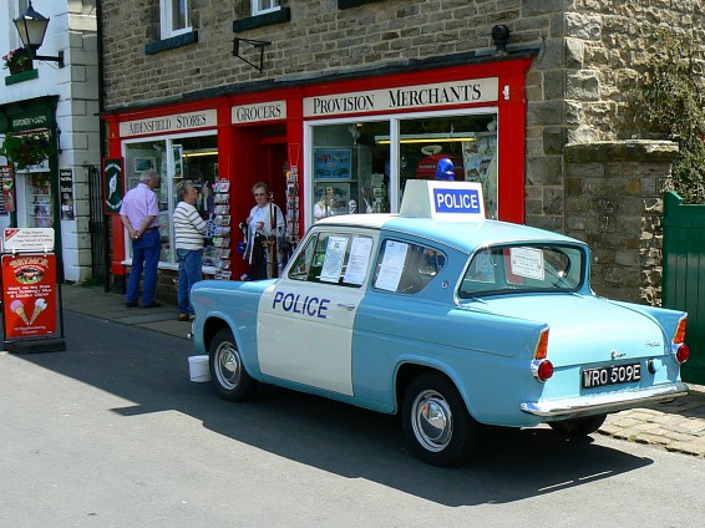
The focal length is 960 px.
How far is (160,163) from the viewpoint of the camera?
52.2ft

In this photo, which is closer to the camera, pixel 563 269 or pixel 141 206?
pixel 563 269

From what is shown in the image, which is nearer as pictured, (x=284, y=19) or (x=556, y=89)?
(x=556, y=89)

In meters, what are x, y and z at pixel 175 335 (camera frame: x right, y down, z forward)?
(-2.24, 0.90, 12.01)

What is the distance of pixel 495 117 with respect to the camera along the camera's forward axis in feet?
33.4

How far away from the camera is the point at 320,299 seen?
7249 mm

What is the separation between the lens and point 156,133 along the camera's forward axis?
15.7 m

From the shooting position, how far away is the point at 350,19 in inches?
466

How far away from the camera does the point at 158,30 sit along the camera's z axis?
15.6m

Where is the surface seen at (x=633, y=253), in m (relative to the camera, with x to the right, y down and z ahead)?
(2.63, -0.10, 9.01)

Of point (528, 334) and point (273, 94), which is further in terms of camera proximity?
point (273, 94)

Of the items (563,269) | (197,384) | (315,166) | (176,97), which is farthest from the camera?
(176,97)

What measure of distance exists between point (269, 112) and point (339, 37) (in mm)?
1691

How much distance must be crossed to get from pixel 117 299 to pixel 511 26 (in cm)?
861

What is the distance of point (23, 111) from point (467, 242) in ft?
48.7

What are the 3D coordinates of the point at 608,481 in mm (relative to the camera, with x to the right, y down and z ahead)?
(1666, 1415, 6246)

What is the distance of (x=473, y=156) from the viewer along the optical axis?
10493 mm

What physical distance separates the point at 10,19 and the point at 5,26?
0.34 meters

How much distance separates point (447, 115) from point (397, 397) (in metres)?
4.74

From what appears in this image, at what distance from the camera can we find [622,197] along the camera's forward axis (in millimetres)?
9101

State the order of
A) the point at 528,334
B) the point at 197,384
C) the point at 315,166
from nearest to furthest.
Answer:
1. the point at 528,334
2. the point at 197,384
3. the point at 315,166

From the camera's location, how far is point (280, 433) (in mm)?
7357

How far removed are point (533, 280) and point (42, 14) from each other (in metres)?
14.2
